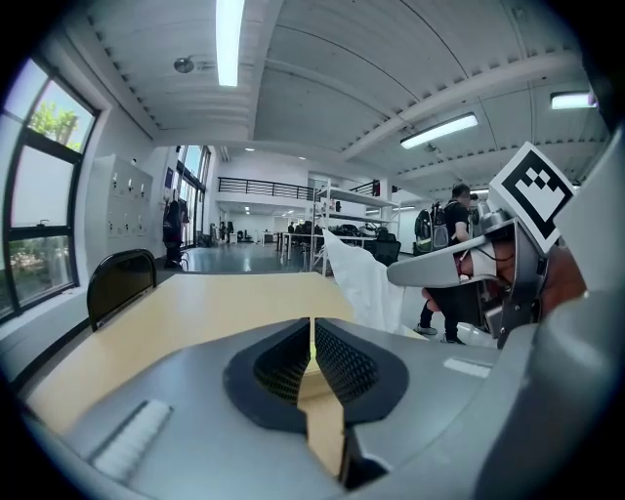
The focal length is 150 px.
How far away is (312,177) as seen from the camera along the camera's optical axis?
496.7cm

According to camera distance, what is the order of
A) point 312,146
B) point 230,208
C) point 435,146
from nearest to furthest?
point 435,146 → point 312,146 → point 230,208

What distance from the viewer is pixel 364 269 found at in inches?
7.07

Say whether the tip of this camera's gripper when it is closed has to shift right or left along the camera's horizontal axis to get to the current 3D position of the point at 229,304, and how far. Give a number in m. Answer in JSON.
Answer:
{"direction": "left", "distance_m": 0.335}

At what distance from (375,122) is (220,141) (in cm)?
254.3

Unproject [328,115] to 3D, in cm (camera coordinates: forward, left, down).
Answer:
(175.4, -24.9, -199.2)

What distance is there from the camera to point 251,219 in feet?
15.73

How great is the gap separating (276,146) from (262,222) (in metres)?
2.95

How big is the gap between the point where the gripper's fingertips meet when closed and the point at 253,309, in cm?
49.8

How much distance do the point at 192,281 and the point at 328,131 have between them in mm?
2817

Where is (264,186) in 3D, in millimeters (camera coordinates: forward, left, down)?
(4471, 1557, -2049)

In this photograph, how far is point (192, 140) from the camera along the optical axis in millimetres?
1717

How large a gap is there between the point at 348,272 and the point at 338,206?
8.383 ft

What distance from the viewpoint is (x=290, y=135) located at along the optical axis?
2.26m

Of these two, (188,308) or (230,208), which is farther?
(230,208)

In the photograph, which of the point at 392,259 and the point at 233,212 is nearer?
the point at 392,259

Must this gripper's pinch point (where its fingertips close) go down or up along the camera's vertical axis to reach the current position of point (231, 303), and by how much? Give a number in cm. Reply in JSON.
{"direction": "down", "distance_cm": 16.7}

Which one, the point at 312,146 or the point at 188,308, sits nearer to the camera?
the point at 188,308

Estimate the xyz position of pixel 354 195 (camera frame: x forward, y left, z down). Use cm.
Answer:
(259.6, -78.1, -98.6)

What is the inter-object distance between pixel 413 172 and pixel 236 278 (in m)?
4.37

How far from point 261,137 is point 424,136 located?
2558mm

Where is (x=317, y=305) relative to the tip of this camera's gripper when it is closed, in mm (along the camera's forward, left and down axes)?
(476, -16, 180)

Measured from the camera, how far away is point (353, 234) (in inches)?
106.00

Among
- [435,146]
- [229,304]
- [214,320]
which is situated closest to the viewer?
[214,320]

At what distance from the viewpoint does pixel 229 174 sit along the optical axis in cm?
406.8

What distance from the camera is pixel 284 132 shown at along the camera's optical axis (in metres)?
2.17

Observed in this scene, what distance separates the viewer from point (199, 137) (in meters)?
1.75
